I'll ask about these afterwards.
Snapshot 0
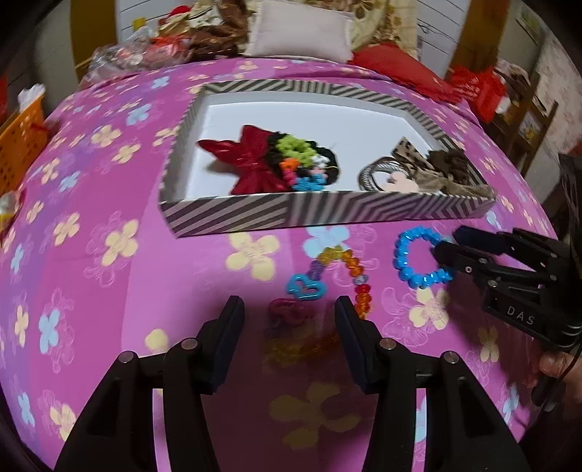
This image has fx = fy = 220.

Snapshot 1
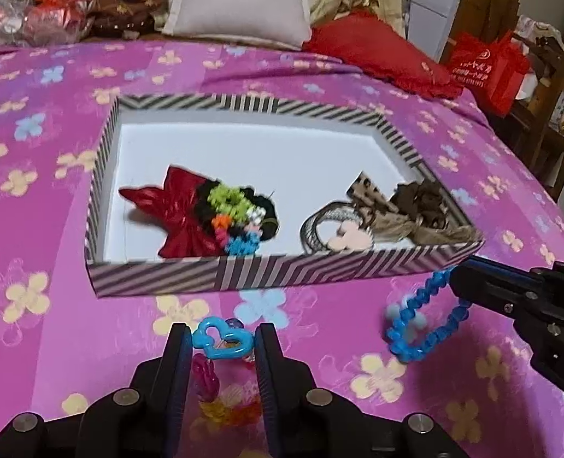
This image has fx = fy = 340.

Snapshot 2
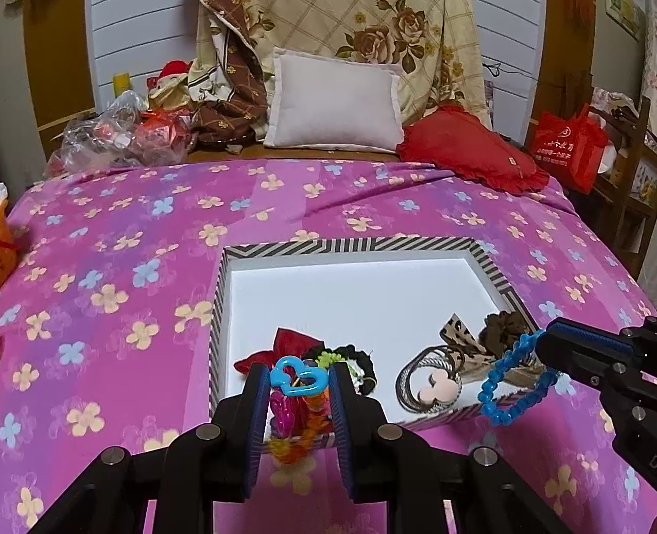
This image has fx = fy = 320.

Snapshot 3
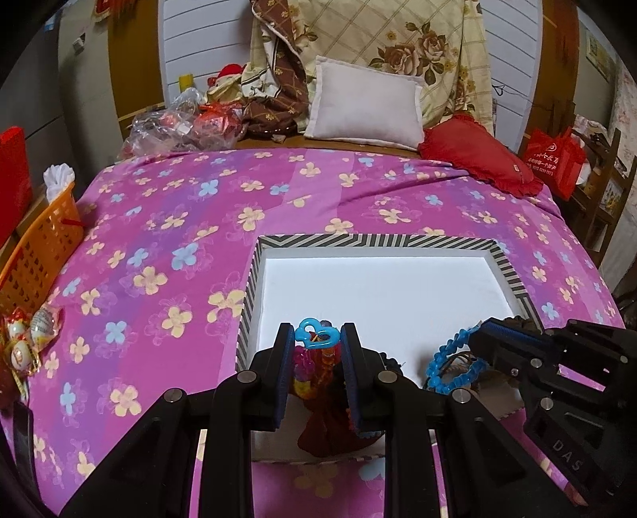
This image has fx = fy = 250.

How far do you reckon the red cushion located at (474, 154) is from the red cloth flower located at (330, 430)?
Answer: 73.5 cm.
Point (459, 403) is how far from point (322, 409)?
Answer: 12.7 cm.
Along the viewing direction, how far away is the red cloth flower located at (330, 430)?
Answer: 15.1 cm.
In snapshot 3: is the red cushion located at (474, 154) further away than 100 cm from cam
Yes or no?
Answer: No.
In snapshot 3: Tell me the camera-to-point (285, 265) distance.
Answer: 28.7 cm.
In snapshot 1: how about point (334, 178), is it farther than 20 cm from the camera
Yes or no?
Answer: Yes.
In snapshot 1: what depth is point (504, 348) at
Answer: 24.1 cm.
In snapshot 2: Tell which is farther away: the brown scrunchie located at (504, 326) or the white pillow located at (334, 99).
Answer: The white pillow.
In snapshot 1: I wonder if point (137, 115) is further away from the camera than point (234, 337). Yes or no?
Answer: Yes.
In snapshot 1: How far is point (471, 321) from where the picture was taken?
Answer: 25.4 cm.
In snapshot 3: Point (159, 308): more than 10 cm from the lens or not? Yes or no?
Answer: Yes.
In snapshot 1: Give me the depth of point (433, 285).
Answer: 18.3 cm.
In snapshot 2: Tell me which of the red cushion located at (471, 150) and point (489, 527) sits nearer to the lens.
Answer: Point (489, 527).
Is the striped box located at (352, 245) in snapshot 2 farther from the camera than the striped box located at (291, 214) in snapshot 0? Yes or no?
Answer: Yes.
